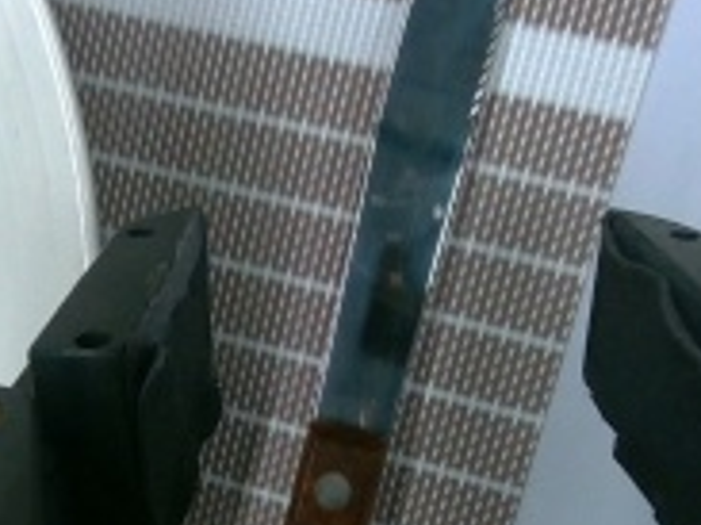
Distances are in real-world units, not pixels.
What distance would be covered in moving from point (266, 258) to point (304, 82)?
0.099ft

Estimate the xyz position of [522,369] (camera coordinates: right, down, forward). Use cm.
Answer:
(2.8, 1.8, 13.7)

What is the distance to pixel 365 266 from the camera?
137 mm

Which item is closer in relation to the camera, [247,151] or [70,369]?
[70,369]

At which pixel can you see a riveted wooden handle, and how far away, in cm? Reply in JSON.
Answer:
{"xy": [331, 511], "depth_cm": 13.6}

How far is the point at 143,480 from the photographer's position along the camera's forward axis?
7.7 centimetres

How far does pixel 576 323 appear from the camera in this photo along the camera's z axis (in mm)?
136

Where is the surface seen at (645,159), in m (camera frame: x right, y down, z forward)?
(0.046, -0.016, 0.132)

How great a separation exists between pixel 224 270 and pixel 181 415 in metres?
0.057

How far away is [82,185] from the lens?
0.111 m

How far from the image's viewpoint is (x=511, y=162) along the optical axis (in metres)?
0.135

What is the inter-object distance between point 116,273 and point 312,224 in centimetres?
5.5

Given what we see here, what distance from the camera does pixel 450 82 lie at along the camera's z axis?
0.434ft

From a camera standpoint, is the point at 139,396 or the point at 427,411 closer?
the point at 139,396

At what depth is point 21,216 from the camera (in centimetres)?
11.8

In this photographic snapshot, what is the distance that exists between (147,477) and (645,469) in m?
0.053

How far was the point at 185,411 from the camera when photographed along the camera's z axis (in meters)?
0.092

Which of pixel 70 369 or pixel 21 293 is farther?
pixel 21 293
